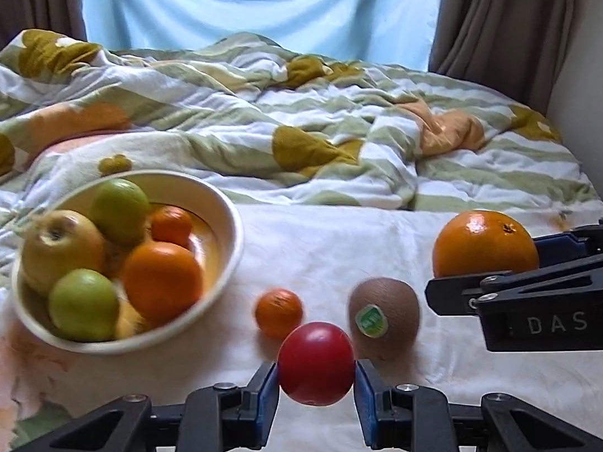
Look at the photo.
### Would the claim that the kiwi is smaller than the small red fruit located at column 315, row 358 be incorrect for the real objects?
Yes

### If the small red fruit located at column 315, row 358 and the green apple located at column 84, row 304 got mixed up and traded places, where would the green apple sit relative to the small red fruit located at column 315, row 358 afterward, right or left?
Right

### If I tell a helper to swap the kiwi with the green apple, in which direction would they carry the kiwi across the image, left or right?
Left

